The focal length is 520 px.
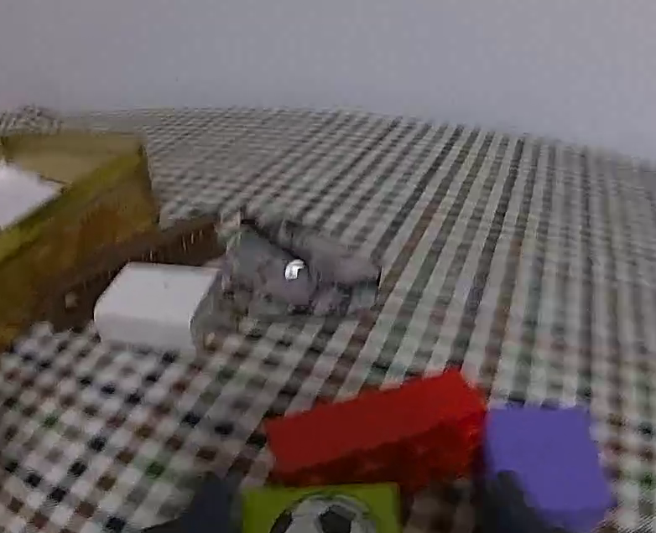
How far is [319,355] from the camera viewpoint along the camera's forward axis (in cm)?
21.8

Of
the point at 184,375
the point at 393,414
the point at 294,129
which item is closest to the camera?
the point at 393,414

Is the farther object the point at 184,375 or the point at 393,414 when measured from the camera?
the point at 184,375

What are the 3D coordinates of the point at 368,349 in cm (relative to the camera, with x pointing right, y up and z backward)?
(1.8, -3.6, -22.0)

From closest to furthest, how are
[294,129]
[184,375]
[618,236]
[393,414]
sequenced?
[393,414], [184,375], [618,236], [294,129]

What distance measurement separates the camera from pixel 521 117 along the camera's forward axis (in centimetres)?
43.6

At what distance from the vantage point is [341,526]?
121mm

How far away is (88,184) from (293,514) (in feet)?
0.666

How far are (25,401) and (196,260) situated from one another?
4.64 inches

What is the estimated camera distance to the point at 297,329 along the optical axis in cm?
23.2

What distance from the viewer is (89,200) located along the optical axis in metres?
0.252

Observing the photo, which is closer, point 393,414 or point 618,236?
point 393,414

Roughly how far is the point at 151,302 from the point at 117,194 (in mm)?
84

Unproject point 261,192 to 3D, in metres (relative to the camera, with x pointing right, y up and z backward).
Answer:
(-0.045, 0.050, -0.345)

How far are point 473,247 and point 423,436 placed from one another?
0.528 feet

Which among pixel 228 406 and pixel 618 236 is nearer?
pixel 228 406

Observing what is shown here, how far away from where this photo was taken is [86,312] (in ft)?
0.794

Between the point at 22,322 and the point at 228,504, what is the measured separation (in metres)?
0.196

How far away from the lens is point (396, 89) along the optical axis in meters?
0.466

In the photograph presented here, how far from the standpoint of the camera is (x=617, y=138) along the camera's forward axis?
0.405m

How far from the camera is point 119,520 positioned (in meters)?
0.154

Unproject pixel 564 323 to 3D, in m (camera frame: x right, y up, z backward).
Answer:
(0.114, -0.025, -0.230)
